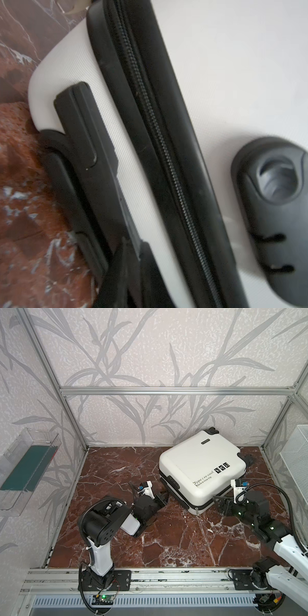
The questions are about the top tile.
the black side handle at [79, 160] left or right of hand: Left.
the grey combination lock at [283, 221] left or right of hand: Right.
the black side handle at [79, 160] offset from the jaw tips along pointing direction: 2.9 centimeters.
